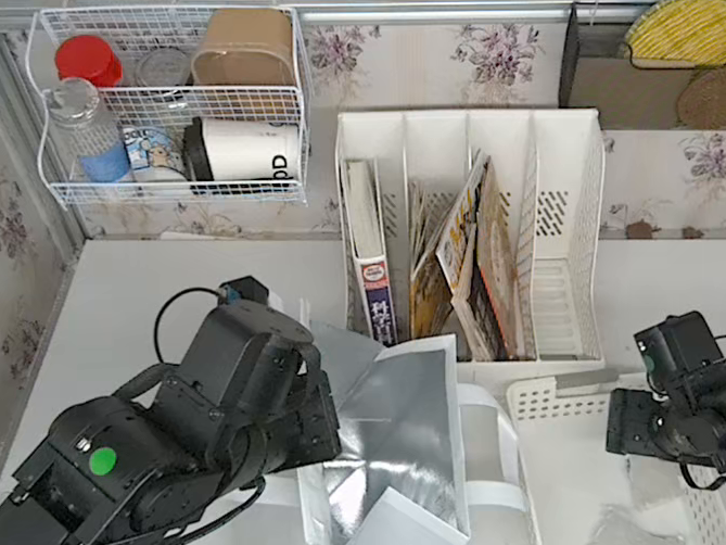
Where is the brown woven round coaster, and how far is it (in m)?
(722, 96), 0.983 m
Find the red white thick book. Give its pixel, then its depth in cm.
(372, 262), 86.4 cm
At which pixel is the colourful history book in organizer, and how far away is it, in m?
(495, 317), 0.955 m
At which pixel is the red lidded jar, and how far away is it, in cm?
(88, 56), 93.1 cm
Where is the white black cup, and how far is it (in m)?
(214, 149), 0.958 m
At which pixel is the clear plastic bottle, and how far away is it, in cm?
(94, 142), 92.9 cm
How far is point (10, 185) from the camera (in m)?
1.10
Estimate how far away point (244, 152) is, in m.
0.95
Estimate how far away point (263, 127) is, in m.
0.96
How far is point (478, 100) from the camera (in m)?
1.10
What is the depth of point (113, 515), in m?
0.40
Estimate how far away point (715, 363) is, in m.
0.69
